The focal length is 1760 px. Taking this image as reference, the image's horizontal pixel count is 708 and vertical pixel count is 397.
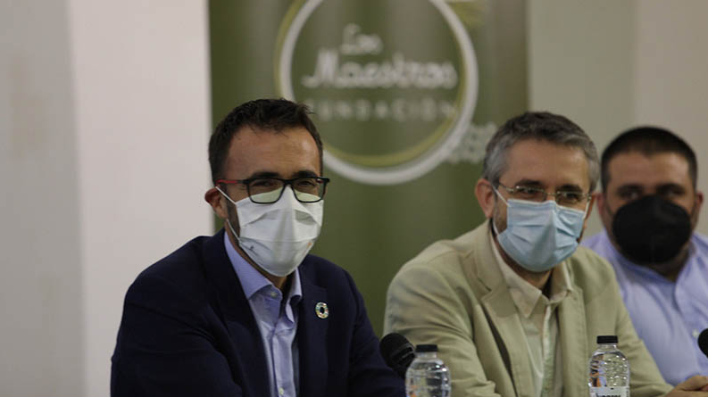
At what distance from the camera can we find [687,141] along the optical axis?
11.0 m

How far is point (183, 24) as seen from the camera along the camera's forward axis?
26.6 feet

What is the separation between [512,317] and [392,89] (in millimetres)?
3400

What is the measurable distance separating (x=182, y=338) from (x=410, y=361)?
0.56m

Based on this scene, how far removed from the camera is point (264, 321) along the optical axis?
184 inches

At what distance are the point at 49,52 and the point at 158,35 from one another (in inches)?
27.1

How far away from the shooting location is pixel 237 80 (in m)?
8.27

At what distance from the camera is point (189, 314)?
4.35 metres

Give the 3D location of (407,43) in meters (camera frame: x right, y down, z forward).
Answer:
(0.27, -0.78, 8.83)

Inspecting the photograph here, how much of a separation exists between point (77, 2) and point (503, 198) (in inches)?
103

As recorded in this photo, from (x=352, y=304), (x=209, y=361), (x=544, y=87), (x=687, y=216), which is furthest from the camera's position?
(x=544, y=87)

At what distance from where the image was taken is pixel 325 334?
4.83 m

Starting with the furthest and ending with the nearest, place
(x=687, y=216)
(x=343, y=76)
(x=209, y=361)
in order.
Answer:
(x=343, y=76) > (x=687, y=216) > (x=209, y=361)

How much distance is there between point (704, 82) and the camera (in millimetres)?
10984

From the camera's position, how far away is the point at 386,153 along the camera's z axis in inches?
348

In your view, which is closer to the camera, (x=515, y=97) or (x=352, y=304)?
(x=352, y=304)

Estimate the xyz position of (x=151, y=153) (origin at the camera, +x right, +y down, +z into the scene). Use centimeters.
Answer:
(-91, -20, 788)

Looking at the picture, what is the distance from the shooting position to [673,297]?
705cm

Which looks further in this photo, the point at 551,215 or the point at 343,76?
the point at 343,76

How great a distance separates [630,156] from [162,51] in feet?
7.17

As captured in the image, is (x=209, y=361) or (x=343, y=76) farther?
(x=343, y=76)

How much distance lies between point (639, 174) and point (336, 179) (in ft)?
6.42

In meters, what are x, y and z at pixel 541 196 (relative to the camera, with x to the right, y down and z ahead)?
(0.60, -0.01, 5.58)
